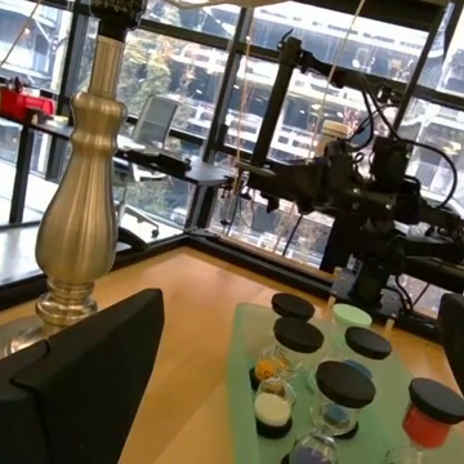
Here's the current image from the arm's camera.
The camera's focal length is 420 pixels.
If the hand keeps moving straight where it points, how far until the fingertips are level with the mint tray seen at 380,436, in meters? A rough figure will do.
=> About 0.23 m, forward only.
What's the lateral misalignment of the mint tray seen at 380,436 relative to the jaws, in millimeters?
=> Close to 113 mm right.
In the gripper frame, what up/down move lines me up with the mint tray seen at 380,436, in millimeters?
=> It's 283 mm down.
